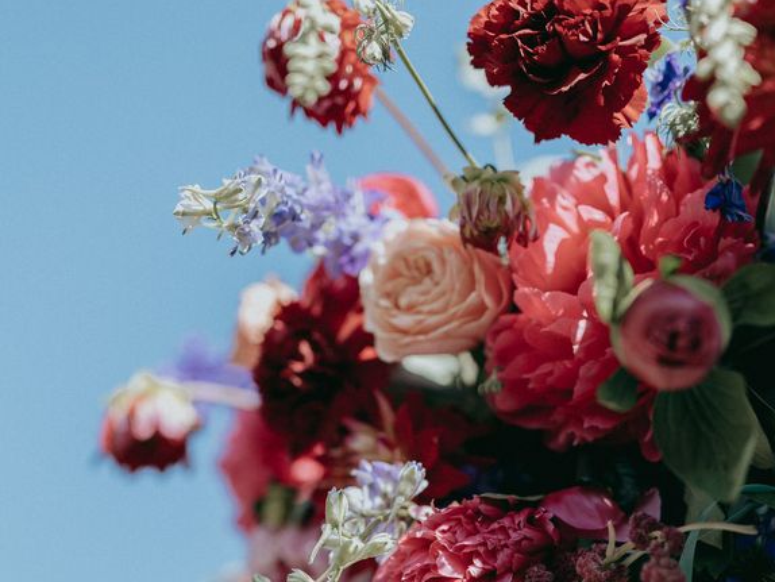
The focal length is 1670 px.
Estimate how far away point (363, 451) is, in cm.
81.6
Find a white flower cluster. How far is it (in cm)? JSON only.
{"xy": [724, 49], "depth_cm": 52.9}
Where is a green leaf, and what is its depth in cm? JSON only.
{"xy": [708, 434], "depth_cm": 58.8}
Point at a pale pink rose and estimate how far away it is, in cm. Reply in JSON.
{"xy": [431, 291], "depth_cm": 79.1}
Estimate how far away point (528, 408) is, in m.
0.733
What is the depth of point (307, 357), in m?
0.856
